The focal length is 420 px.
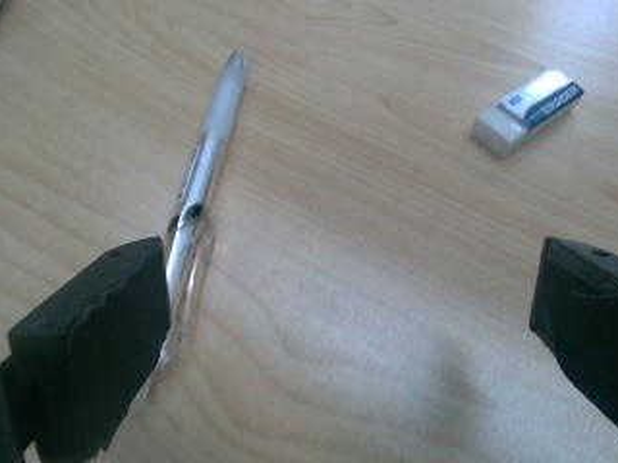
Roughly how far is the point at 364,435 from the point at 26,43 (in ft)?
0.759

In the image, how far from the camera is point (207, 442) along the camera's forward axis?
4.74 inches

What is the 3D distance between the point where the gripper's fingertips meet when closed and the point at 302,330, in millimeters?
35

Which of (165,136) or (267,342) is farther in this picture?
(165,136)

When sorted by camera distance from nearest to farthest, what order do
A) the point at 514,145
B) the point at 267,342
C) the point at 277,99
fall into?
the point at 267,342, the point at 514,145, the point at 277,99

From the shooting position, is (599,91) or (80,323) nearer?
(80,323)

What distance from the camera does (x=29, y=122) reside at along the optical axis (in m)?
0.180

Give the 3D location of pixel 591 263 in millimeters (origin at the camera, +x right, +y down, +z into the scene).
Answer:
(53, 6, 77)

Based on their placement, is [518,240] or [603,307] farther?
[518,240]

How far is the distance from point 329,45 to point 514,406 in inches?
6.48

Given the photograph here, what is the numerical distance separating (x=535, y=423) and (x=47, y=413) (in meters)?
0.122

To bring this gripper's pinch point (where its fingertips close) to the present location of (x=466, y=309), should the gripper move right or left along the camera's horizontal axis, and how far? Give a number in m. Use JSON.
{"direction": "right", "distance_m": 0.041}

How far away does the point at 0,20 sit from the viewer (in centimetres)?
21.3

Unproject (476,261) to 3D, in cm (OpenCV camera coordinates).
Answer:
(5.7, 1.0, 14.3)

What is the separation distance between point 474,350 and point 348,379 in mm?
40

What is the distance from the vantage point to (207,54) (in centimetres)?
19.5

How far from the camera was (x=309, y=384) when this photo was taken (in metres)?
0.127

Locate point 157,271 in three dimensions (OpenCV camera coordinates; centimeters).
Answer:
(-3.1, 0.8, 8.7)

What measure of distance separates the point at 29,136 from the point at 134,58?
58mm

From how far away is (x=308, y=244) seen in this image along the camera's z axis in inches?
5.84

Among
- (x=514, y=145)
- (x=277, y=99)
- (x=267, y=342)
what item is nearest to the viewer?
(x=267, y=342)

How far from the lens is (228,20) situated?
0.207 metres

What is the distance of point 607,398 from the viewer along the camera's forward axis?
0.244 ft

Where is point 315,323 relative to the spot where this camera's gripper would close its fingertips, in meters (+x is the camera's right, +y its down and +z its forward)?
(-0.007, 0.023, 0.023)

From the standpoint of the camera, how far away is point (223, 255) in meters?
0.147

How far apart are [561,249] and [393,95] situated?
115mm

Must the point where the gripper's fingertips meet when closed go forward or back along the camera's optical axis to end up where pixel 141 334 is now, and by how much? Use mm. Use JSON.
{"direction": "back", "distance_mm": 32}
